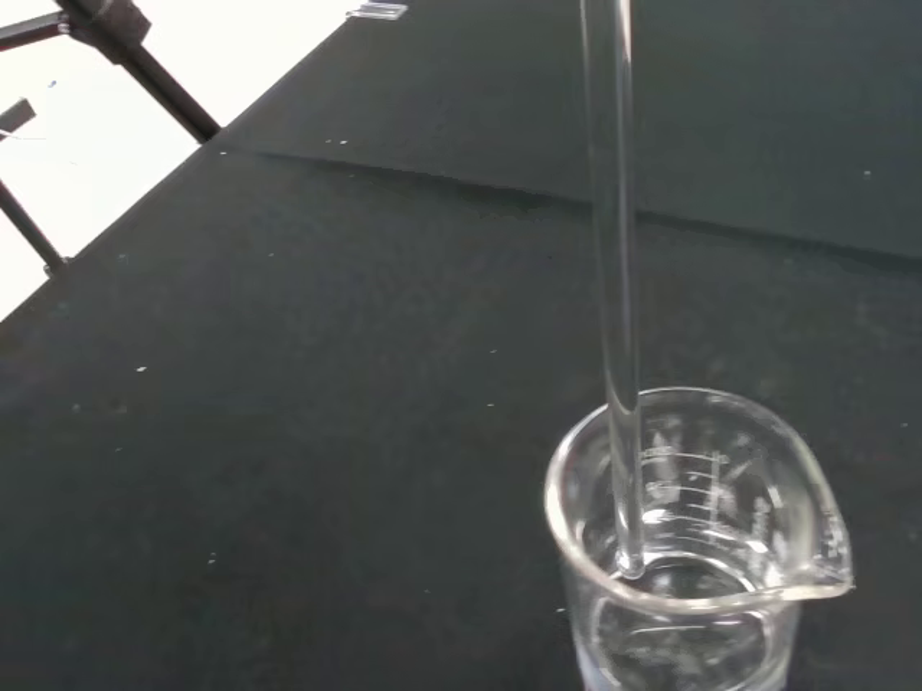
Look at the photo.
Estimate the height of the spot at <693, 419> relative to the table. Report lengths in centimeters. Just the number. 8.9
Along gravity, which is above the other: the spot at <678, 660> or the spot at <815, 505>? spot at <815, 505>
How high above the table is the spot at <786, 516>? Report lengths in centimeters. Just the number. 7.5
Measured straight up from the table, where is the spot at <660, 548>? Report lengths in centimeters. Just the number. 3.1
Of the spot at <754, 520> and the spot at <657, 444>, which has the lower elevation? spot at <754, 520>
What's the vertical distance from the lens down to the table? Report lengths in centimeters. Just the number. 28.6
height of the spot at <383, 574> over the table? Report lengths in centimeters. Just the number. 0.0
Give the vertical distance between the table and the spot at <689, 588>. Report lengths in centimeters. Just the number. 1.8
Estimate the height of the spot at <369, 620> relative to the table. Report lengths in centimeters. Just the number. 0.0
